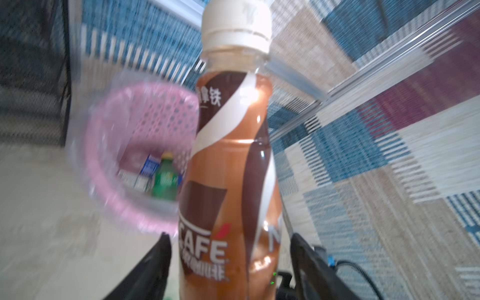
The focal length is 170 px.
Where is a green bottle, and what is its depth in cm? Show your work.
Location: (166, 176)
Endpoints: (155, 173), (178, 178)
Apparent span = √((178 - 155)² + (178 - 173)²) = 24 px
Physical span ≈ 5.9 cm
Distance from the camera = focal length · physical span / apparent span = 170 · 5.9 / 24 = 41.8 cm
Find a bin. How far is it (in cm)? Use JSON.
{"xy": [104, 145], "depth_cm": 23.4}
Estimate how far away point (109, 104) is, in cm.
25.8
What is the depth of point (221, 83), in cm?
7.5
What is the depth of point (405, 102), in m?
0.525
